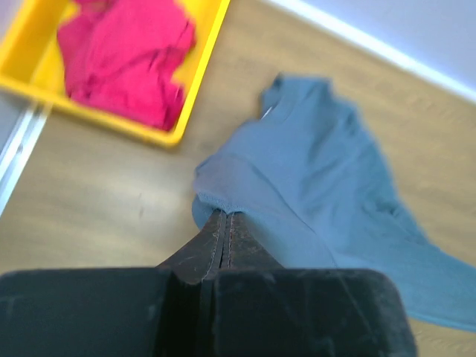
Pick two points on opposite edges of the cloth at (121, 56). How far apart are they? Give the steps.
True size ≈ 17.2 cm
Edge pixels: (59, 45), (177, 66)
Apparent size = sqrt((177 - 59)^2 + (66 - 45)^2) = 120 px
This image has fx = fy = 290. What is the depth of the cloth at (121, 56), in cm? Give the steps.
Depth = focal length * true size / apparent size = 290 * 17.2 / 120 = 41.6 cm
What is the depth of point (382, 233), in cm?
51.0
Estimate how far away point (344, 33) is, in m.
0.58
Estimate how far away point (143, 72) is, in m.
0.43
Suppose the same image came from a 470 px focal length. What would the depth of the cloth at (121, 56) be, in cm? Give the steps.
Depth = focal length * true size / apparent size = 470 * 17.2 / 120 = 67.4 cm
